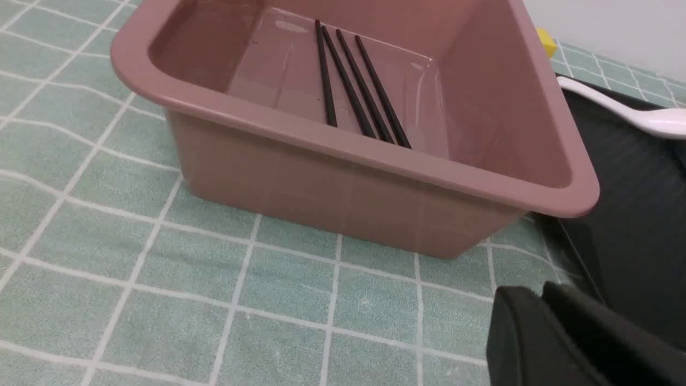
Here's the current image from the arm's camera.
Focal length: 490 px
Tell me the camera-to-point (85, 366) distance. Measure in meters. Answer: 0.199
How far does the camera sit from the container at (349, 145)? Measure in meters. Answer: 0.202
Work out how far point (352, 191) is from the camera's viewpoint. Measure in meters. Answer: 0.239
